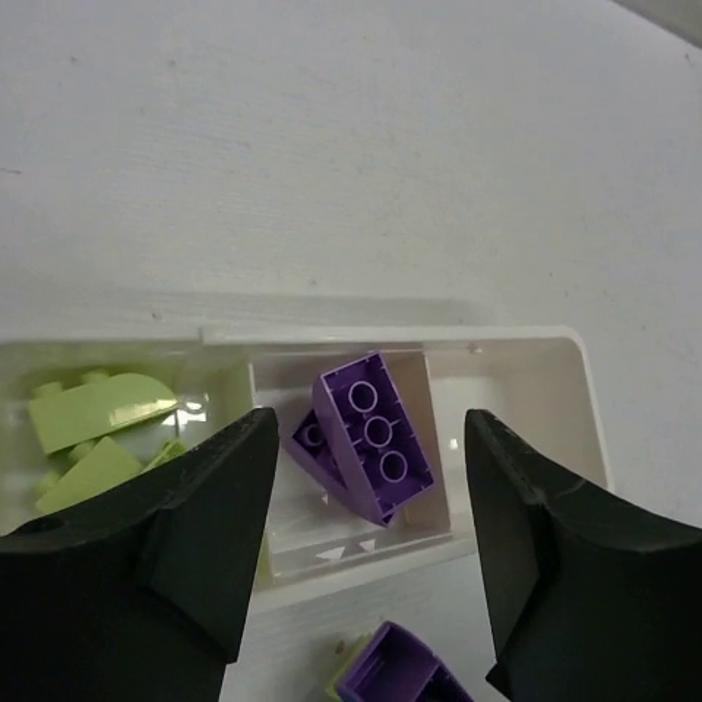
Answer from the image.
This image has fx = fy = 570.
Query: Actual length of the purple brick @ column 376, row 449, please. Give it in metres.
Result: 0.063 metres
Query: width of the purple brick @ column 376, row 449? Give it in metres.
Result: 0.036 metres
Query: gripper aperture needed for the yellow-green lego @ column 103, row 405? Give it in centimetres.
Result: 2.3 centimetres
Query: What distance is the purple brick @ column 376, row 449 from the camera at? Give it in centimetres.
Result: 24.1 centimetres
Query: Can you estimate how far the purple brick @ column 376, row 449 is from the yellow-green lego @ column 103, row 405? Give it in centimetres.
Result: 10.6 centimetres
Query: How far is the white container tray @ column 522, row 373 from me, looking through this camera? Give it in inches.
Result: 13.1 inches
